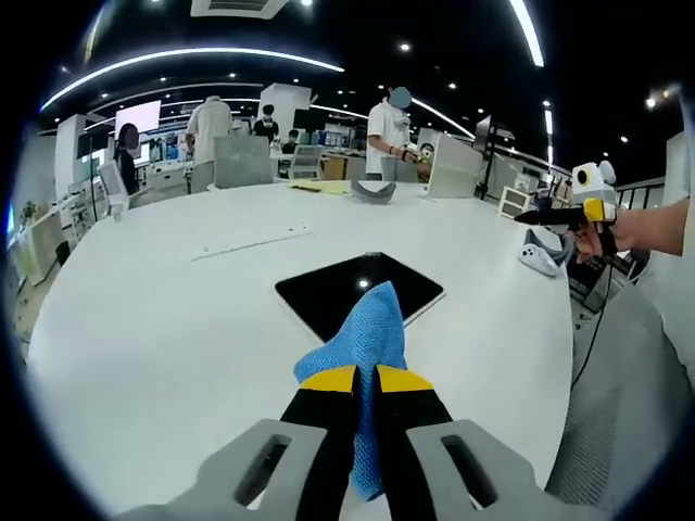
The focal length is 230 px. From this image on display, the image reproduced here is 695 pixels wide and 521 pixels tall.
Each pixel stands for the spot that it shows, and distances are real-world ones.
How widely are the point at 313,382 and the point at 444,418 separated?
0.053 m

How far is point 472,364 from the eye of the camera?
9.16 inches

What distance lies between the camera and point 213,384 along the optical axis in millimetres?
163

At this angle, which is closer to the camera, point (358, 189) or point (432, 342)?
point (432, 342)

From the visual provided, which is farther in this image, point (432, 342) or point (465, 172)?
point (465, 172)

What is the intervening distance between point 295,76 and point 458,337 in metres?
6.295

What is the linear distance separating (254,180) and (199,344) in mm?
1555

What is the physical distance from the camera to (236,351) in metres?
0.206

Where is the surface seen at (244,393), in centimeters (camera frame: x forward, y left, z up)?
(16.7, 10.5, -11.7)

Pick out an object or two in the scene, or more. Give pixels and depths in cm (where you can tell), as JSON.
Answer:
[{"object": "dark rectangular mirror", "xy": [358, 291]}, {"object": "blue cleaning cloth", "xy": [365, 347], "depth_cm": 12.5}, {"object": "white strip", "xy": [253, 241], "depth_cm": 42.9}, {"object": "white table", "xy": [163, 326]}]

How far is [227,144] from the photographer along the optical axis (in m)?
1.215

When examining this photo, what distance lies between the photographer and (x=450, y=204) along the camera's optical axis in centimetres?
110.9

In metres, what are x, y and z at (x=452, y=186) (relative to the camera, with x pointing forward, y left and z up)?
(1.266, -0.567, 0.489)

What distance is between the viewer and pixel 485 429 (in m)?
0.155

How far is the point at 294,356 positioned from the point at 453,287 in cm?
29.0

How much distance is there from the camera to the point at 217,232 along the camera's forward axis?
0.443 m

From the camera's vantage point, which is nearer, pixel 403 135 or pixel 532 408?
pixel 532 408

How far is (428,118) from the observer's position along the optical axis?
207.13 inches
